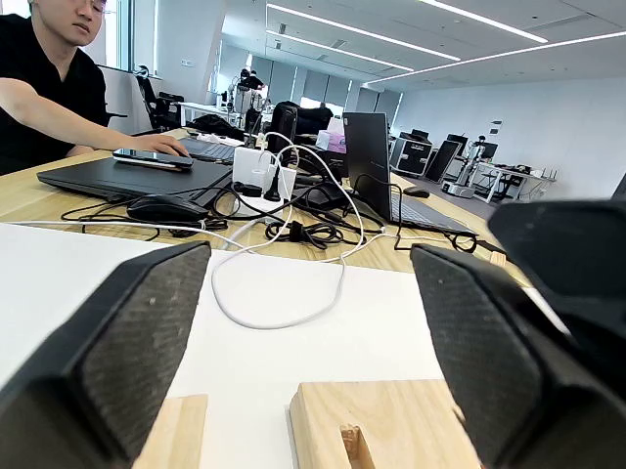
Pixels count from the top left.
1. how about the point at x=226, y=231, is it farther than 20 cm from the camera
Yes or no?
Yes.
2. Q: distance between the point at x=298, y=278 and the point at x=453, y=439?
22.0 cm.
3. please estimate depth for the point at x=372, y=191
77.9 cm.
